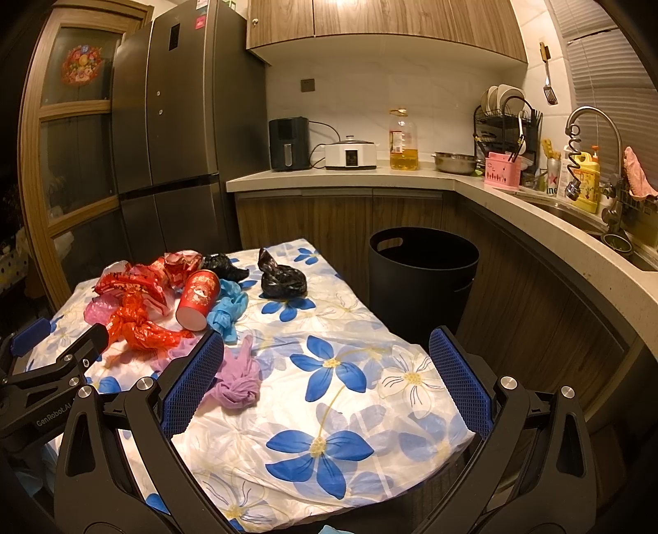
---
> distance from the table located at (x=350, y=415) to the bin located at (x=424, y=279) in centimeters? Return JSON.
{"value_cm": 23.5}
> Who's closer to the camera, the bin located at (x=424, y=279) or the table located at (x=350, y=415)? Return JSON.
{"value": "table"}
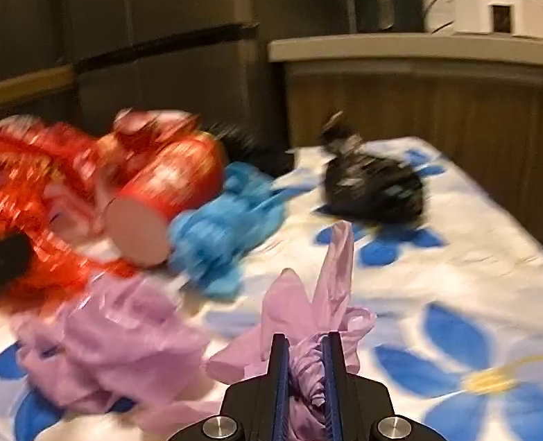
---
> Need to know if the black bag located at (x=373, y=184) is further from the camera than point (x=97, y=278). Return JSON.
{"value": true}
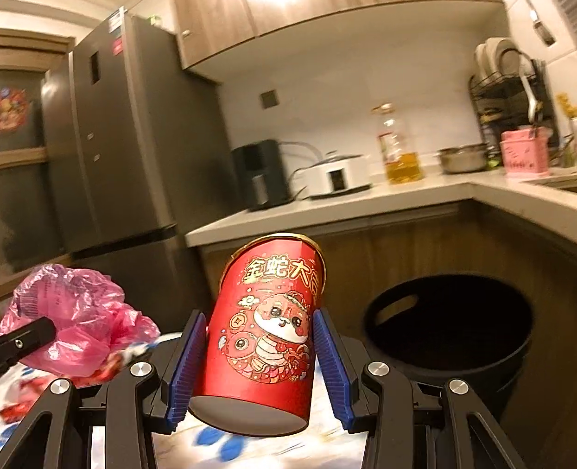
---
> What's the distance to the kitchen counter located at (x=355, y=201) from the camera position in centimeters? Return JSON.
{"value_cm": 81.7}
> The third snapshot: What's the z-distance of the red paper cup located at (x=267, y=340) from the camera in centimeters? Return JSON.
{"value_cm": 10.0}
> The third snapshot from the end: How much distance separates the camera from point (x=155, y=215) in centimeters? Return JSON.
{"value_cm": 101.8}
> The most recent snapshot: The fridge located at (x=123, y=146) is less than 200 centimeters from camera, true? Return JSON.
{"value": true}
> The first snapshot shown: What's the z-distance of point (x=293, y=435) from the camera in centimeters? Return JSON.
{"value_cm": 21.8}
